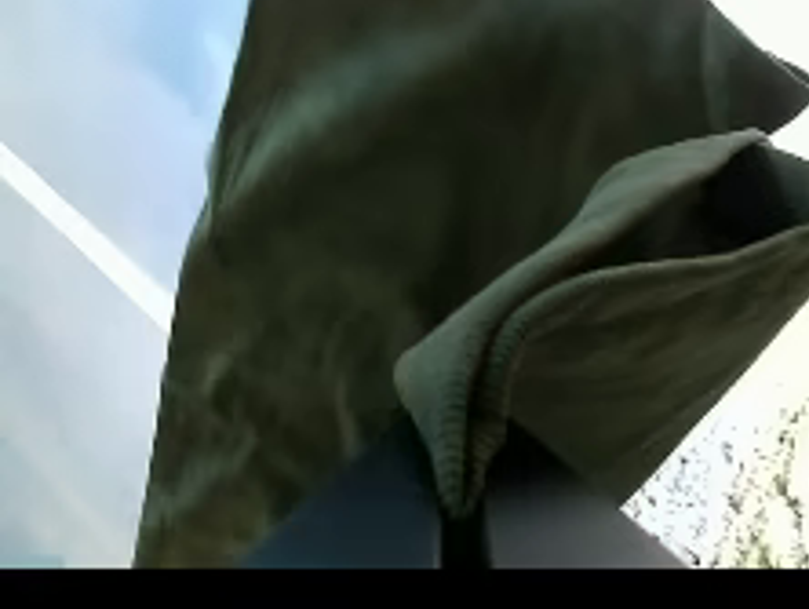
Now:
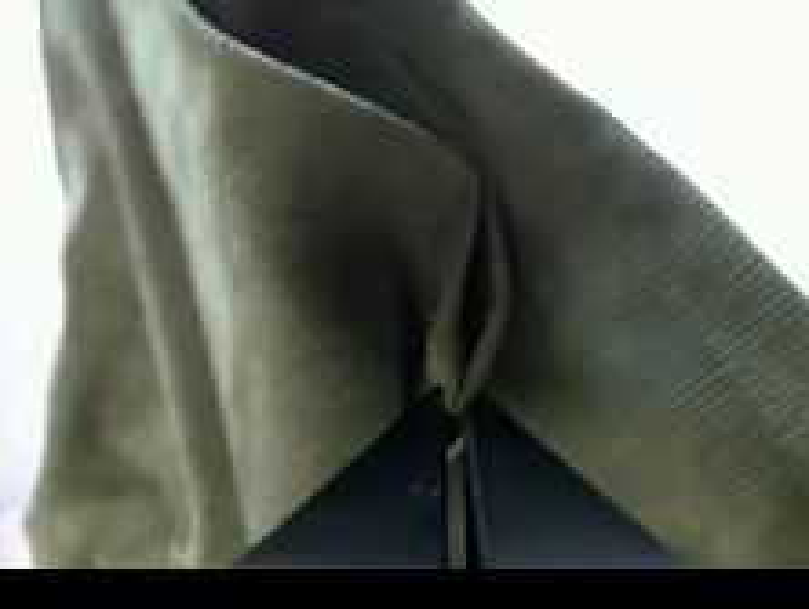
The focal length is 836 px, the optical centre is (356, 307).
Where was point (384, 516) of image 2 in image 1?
on the gripper
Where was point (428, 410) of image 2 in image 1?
on the gripper
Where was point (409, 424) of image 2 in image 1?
on the gripper
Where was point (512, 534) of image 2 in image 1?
on the gripper
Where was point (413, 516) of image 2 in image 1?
on the gripper
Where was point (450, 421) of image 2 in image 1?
on the gripper
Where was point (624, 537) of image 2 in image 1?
on the gripper
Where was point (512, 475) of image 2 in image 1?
on the gripper
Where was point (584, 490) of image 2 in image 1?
on the gripper
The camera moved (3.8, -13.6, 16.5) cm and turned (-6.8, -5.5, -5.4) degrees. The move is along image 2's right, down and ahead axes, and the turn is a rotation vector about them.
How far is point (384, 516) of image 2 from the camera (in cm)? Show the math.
In image 1: it moves with the camera, so can't triangulate
Estimated depth ~ 11.0 cm
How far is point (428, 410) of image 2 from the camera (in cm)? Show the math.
In image 1: it moves with the camera, so can't triangulate
Estimated depth ~ 15.1 cm
